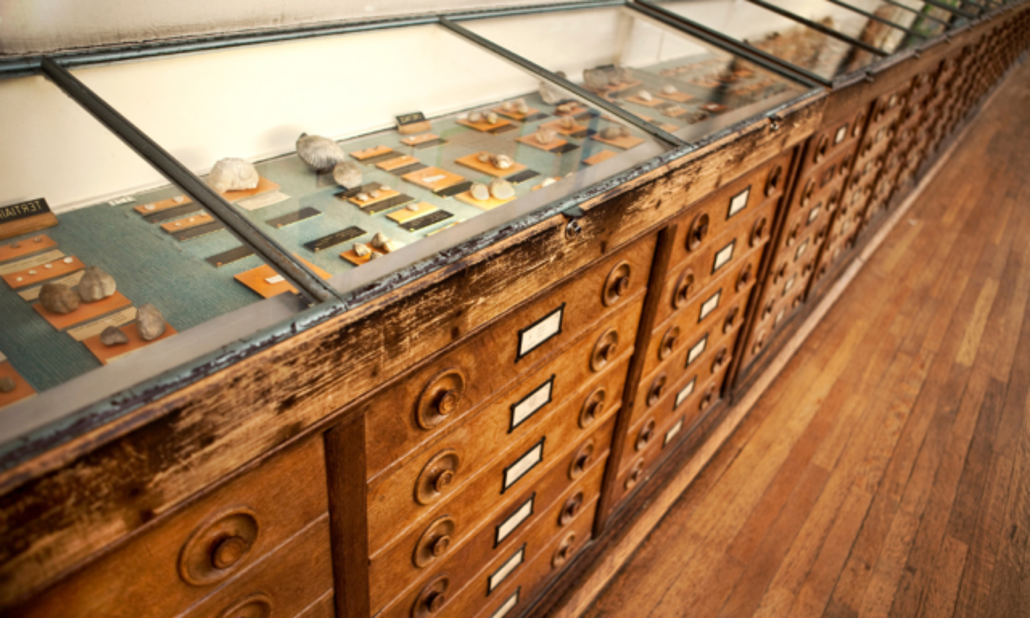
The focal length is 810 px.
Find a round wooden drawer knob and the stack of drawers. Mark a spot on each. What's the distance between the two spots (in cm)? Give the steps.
Round wooden drawer knob: pixel (219, 547), depth ≈ 70.7 cm
Stack of drawers: pixel (694, 319), depth ≈ 162.5 cm
Gap in the image plane ≈ 64.8 cm
Depth gap = 162.5 - 70.7 = 91.8 cm
Straight-line distance = sqrt(gap in the image plane^2 + depth gap^2) = sqrt(64.8^2 + 91.8^2) = 112.4 cm
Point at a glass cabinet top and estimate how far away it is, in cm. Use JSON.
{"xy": [374, 140], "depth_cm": 113.7}
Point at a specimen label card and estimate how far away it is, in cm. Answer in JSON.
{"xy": [335, 238], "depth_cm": 84.3}
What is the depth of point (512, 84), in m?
1.267
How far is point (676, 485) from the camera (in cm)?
191.4
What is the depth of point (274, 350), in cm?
65.1
